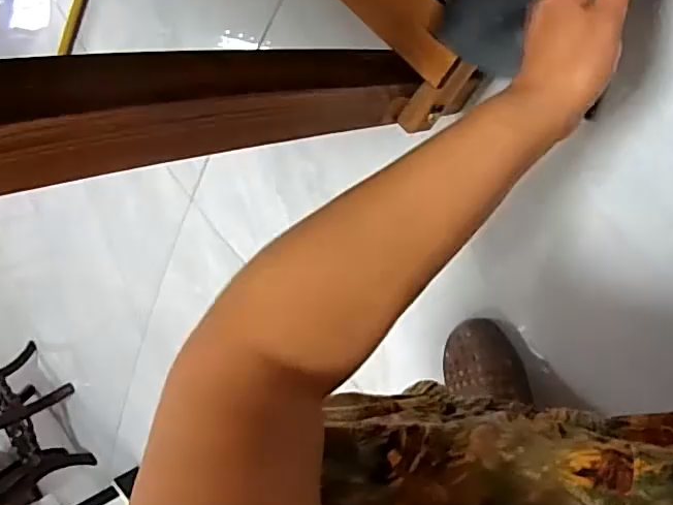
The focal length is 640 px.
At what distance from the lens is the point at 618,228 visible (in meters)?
0.570

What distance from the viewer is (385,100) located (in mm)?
498

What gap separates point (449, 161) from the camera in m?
0.336

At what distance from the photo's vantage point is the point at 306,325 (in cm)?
31.3

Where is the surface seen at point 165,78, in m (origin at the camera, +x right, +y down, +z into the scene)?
(-0.263, -0.244, 0.897)

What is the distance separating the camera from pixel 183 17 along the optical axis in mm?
883

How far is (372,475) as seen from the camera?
340mm

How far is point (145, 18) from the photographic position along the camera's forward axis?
0.943m

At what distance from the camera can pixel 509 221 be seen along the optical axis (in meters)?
0.643

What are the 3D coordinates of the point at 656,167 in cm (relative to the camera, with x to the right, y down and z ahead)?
(29.0, -7.5, 52.3)

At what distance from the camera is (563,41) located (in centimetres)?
33.3

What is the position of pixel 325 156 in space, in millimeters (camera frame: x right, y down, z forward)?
(-16, -121, 804)
